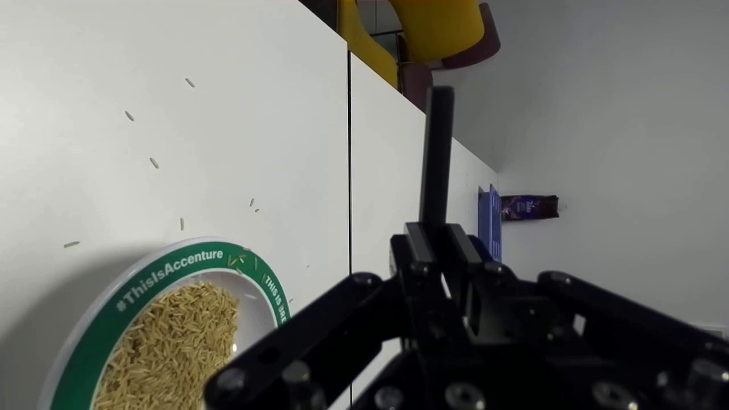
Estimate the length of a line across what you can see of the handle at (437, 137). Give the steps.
True size ≈ 5.4 cm
Edges: (432, 227), (441, 86)
Size in pixels = sqrt((441 - 432)^2 + (227 - 86)^2) = 141 px
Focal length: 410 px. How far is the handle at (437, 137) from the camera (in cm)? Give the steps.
Depth = focal length * true size / size in pixels = 410 * 5.4 / 141 = 15.7 cm
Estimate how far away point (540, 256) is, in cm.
163.3
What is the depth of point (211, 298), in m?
0.262
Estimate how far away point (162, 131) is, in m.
0.275
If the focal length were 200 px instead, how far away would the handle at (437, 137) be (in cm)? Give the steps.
Depth = focal length * true size / size in pixels = 200 * 5.4 / 141 = 7.7 cm
